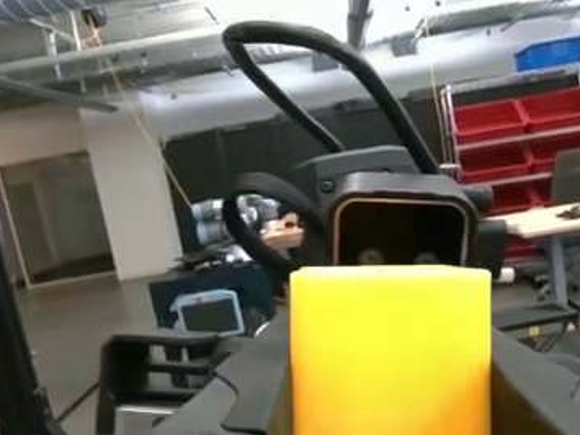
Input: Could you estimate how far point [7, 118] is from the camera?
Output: Point [7, 118] sits about 558.0 cm away.
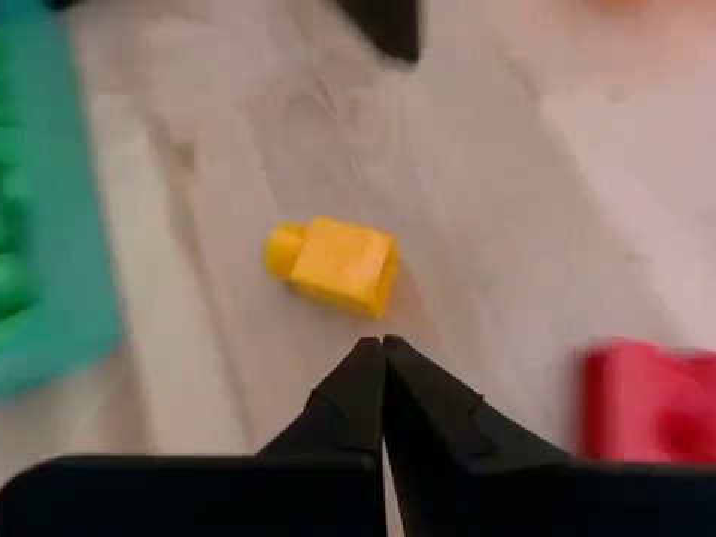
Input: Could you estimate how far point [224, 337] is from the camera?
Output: Point [224, 337] sits about 23.4 cm away.
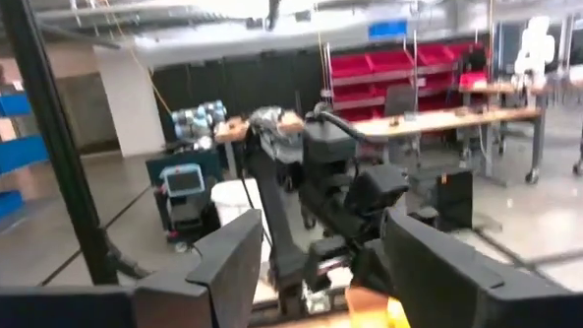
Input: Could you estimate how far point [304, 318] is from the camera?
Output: Point [304, 318] sits about 69.3 cm away.
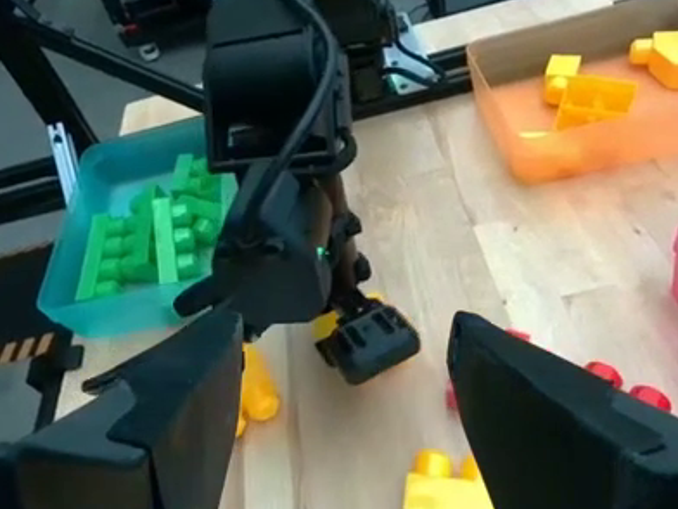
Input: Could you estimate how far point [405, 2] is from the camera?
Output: Point [405, 2] sits about 252.6 cm away.
